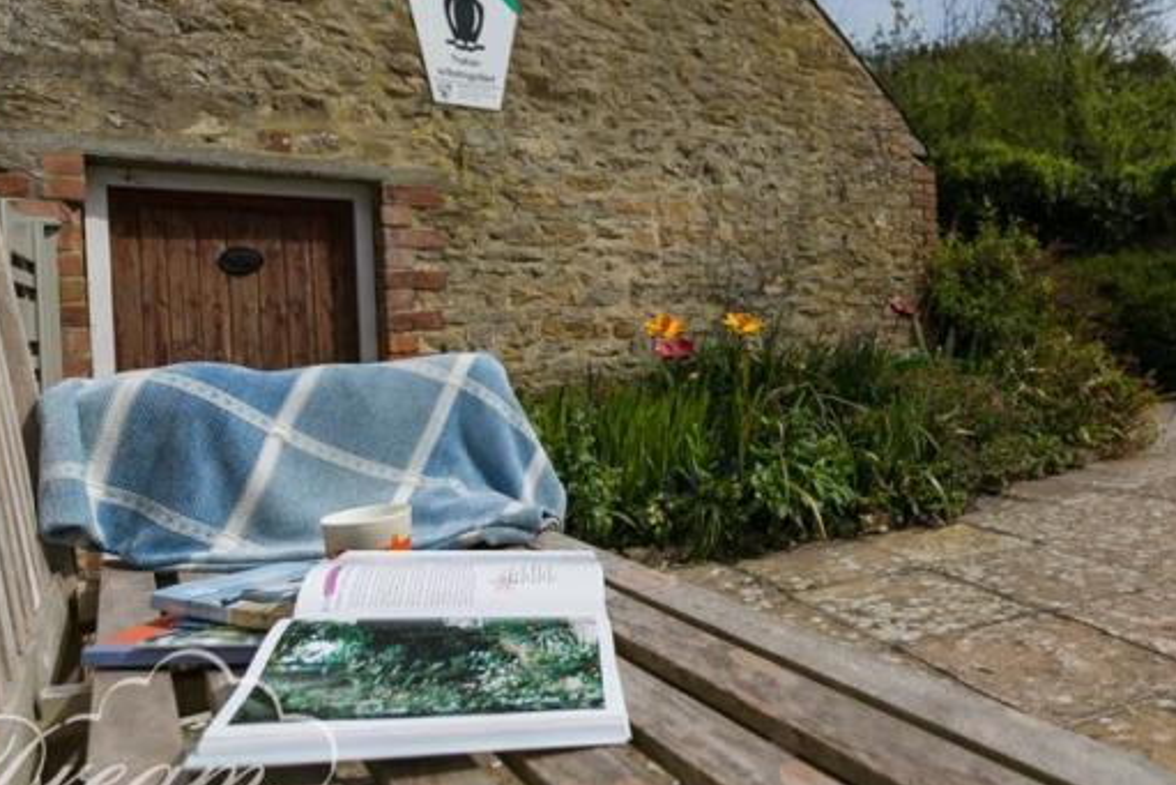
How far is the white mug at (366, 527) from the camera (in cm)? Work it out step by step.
Opposite edges: (321, 533), (411, 523)
Physical size ~ 16.0 cm
Apparent size = sqrt((411 - 321)**2 + (533 - 523)**2) = 91 px
Focal length ~ 880 px
Distance from the camera = focal length * physical size / apparent size = 880 * 16.0 / 91 = 154.7 cm
